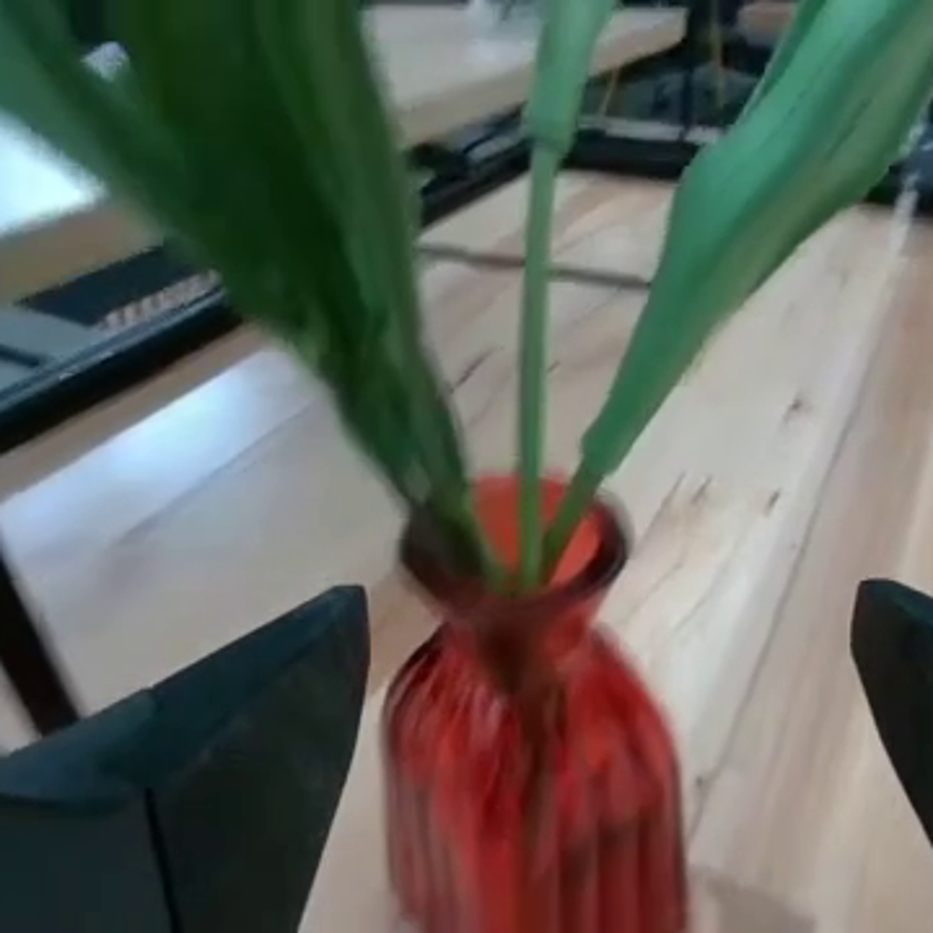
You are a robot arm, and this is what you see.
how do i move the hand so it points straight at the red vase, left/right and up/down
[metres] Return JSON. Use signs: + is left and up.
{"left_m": 0.012, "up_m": -0.042}
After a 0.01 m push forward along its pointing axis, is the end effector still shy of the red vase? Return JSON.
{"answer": true}
